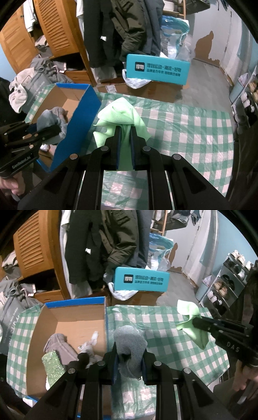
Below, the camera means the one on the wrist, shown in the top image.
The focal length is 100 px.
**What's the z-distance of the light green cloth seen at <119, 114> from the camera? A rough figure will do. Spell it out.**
Twelve centimetres

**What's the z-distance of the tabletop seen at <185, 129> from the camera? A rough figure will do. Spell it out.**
Thirty centimetres

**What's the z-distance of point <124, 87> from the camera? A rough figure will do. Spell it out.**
Seventy-six centimetres

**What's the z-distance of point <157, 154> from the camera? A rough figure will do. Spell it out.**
Seven centimetres

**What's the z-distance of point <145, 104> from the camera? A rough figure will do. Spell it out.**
Thirty-six centimetres

